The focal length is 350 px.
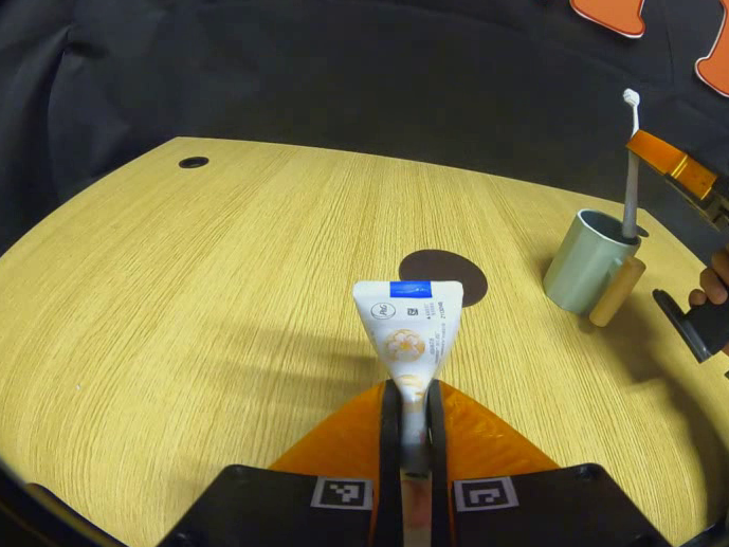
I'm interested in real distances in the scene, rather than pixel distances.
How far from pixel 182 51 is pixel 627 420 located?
0.92 meters

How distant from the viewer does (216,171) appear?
52.7 cm

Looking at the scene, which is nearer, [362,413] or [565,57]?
[362,413]

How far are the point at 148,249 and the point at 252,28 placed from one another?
1.536 ft

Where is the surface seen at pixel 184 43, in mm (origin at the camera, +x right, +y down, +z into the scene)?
(-384, -489, 450)

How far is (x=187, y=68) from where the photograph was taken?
49.3 centimetres

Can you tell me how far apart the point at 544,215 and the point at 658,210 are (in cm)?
43.3

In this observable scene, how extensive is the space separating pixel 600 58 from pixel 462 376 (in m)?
0.65

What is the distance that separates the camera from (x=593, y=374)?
0.26 metres

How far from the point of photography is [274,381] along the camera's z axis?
242mm

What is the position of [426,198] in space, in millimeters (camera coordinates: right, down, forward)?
(97, -134, 513)

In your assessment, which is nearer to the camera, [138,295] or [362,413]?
[362,413]

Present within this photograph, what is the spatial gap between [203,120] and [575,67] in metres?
0.75

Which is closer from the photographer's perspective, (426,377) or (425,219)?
(426,377)

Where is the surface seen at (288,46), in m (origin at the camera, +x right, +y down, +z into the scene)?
(-0.154, -0.446, 0.462)

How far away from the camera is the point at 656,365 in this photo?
0.841ft

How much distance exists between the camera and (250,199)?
460 mm

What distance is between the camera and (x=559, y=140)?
0.54m

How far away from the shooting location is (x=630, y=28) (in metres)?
0.31

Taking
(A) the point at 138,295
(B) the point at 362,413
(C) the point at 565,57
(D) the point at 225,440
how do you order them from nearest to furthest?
(B) the point at 362,413 < (D) the point at 225,440 < (A) the point at 138,295 < (C) the point at 565,57

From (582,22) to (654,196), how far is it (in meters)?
0.50

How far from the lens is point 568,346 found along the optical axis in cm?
28.5

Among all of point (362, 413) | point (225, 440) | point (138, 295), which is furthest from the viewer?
point (138, 295)
